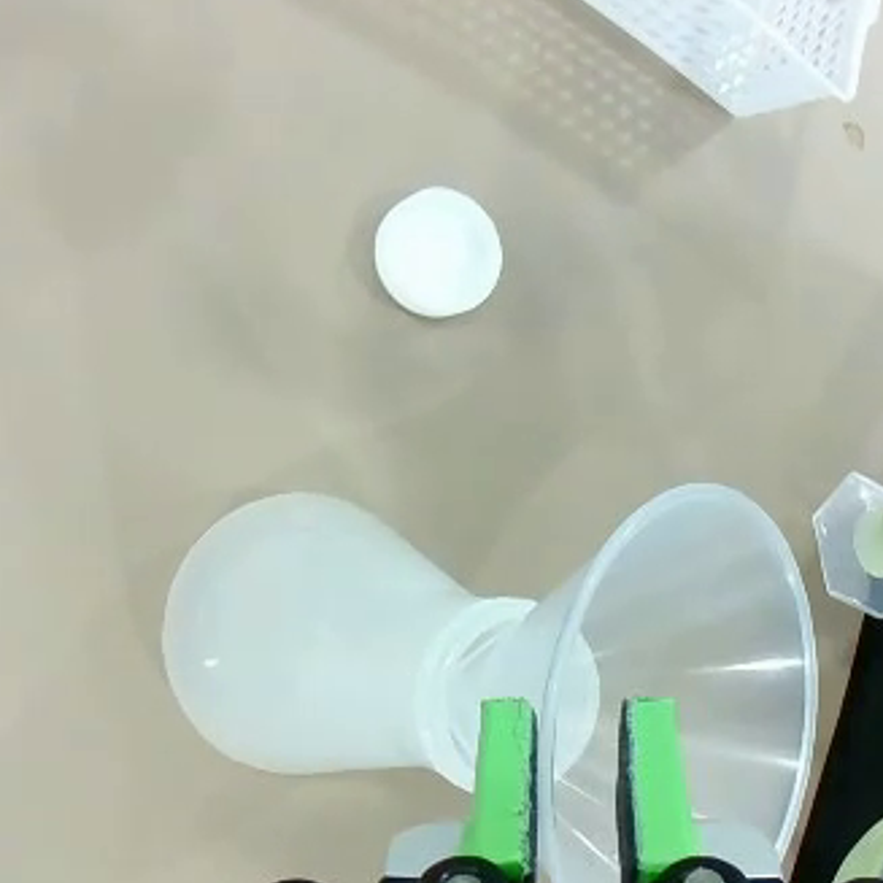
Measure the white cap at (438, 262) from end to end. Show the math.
Real size ≈ 5.5 cm
Edges: (438, 187), (438, 317)
Size in the image = 317 - 187 = 130 px
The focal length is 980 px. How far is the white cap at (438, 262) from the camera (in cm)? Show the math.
Depth = focal length * real size / size in the image = 980 * 5.5 / 130 = 41.5 cm
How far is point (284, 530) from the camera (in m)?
0.360
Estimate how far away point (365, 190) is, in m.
0.381
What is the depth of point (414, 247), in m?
0.386
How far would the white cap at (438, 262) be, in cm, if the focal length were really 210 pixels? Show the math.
Depth = focal length * real size / size in the image = 210 * 5.5 / 130 = 8.9 cm
